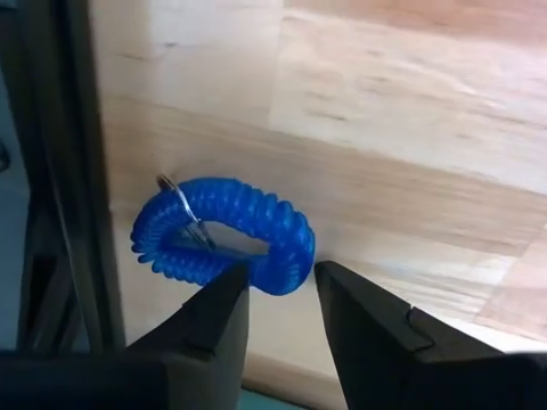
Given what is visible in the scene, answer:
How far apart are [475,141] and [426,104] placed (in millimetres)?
14

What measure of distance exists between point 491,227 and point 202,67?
0.253 feet

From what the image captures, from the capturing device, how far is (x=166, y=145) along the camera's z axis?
0.10m

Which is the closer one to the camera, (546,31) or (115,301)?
(546,31)

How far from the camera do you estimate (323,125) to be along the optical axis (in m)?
0.09

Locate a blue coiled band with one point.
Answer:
(225,232)

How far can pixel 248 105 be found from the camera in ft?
0.28

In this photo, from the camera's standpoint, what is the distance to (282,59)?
3.10 inches

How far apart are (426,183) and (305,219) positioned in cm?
3.0

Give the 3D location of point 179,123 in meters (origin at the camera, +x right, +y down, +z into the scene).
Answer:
(-0.024, -0.020, 0.091)

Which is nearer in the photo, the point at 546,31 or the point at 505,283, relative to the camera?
the point at 546,31

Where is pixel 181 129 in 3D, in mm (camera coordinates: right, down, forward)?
(-23, -19, 92)

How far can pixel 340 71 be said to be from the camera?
0.255 feet

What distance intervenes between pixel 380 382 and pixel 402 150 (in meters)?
0.05

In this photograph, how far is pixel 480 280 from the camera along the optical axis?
0.10m

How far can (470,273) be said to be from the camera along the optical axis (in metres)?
0.10

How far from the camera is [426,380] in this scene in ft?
0.19

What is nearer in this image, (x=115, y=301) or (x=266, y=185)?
(x=266, y=185)
